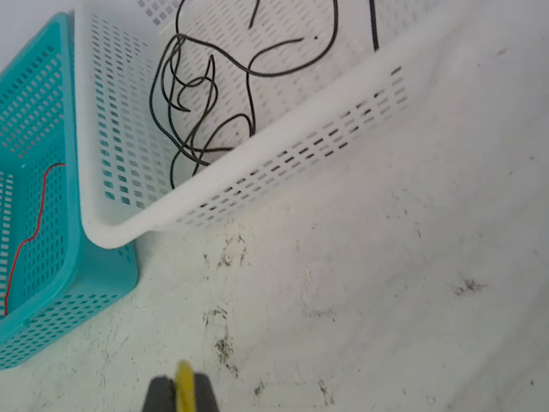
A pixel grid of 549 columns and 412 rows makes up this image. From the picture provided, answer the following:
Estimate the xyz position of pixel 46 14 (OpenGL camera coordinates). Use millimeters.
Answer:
(-283, 226, -424)

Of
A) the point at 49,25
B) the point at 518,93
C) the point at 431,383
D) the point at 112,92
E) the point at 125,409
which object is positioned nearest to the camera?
the point at 431,383

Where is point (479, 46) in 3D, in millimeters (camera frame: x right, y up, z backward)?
(127, 99, -291)

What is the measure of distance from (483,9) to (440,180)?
0.118 metres

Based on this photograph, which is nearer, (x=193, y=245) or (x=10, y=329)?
(x=10, y=329)

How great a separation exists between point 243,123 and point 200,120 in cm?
4.6

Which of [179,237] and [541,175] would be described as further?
[179,237]

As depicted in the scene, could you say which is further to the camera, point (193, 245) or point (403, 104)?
point (193, 245)

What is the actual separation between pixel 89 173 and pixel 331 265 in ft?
0.594

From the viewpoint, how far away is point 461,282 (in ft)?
0.825

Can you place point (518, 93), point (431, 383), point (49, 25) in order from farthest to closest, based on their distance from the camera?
point (49, 25) > point (518, 93) > point (431, 383)

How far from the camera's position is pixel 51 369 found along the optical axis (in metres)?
0.364

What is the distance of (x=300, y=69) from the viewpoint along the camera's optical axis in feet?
1.105

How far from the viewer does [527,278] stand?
0.240 metres

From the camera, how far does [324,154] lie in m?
0.287

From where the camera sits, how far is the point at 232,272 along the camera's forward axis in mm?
313

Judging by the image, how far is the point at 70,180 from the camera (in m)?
0.275

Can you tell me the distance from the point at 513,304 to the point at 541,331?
0.014m

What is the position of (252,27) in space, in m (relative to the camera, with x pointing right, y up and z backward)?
(-0.025, 0.168, -0.389)

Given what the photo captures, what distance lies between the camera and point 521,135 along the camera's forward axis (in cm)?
26.3

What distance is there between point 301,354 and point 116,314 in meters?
0.179

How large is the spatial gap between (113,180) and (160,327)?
0.124m

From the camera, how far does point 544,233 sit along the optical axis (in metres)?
0.244
